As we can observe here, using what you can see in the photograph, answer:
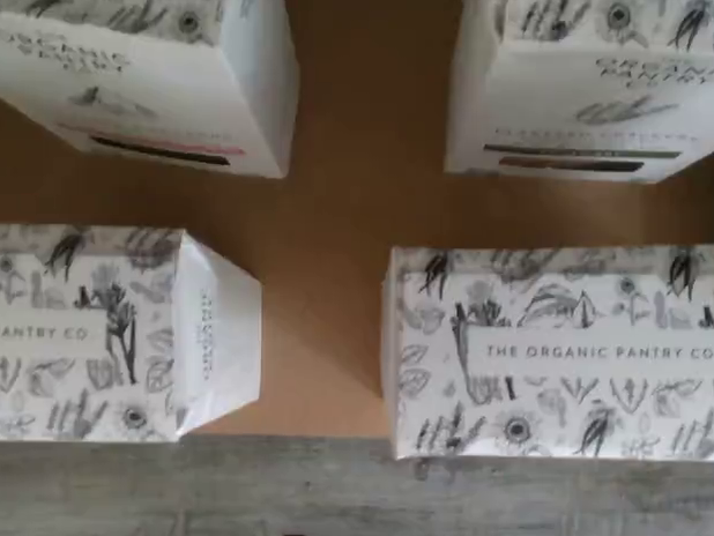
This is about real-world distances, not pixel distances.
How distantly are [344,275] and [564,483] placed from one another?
0.670ft

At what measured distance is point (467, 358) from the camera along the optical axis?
20.5cm

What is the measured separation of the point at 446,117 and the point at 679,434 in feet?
0.80

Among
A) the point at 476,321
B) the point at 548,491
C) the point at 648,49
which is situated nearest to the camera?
the point at 476,321

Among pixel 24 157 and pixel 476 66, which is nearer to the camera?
pixel 476 66

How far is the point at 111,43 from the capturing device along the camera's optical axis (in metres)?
0.23

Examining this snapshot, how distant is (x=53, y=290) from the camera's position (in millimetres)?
207

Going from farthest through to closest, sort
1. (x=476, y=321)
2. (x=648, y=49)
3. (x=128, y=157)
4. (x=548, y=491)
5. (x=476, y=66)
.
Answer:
1. (x=548, y=491)
2. (x=128, y=157)
3. (x=476, y=66)
4. (x=648, y=49)
5. (x=476, y=321)

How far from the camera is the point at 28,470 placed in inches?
17.71

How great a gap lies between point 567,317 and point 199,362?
0.11m

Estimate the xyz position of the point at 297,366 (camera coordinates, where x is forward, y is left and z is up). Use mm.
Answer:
(390, 33, -56)

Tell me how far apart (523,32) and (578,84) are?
1.65 inches

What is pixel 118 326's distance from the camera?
0.21 metres

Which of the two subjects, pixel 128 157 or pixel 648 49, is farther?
pixel 128 157

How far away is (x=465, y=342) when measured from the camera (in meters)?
0.20

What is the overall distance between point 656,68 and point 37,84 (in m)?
0.24

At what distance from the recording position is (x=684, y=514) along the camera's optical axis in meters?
0.45

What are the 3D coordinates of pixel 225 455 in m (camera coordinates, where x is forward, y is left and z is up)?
(0.453, 0.085, -0.122)

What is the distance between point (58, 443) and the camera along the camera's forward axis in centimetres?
45.3

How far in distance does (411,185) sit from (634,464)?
0.24 m

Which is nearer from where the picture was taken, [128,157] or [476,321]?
[476,321]

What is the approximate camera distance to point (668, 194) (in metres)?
0.40

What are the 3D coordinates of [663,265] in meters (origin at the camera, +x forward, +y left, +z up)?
(0.208, -0.091, 0.001)
